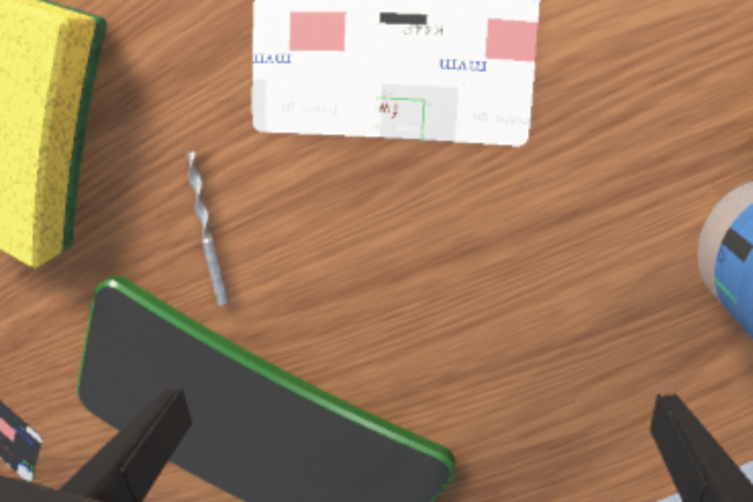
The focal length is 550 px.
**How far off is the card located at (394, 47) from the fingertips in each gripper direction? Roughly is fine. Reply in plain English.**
Move 1 cm left, 8 cm up and 7 cm forward.

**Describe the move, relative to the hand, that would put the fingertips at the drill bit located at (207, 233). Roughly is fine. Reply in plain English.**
Looks like 8 cm left, 2 cm up and 7 cm forward.

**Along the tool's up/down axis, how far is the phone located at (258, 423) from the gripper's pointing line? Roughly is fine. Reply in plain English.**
Go 6 cm down.

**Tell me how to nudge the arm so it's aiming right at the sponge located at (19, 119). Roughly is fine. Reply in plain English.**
I'd say 13 cm left and 6 cm up.

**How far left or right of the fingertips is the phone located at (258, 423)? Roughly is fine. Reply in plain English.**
For the phone located at (258, 423): 7 cm left.

